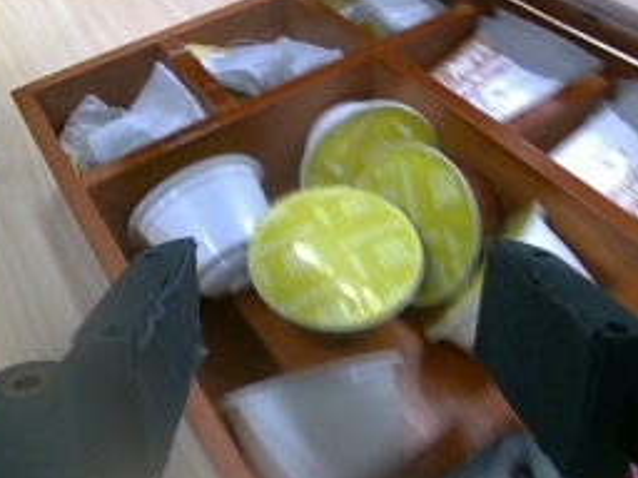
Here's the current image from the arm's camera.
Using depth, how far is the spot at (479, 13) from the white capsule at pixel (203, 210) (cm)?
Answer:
15.0 centimeters
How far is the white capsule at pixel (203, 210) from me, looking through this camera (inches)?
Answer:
6.7 inches
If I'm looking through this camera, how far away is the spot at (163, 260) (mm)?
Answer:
85 millimeters
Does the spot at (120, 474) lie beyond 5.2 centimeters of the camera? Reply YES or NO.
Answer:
YES
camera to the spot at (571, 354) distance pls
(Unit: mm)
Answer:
70 millimeters
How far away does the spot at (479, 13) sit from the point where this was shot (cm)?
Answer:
23.3 centimeters
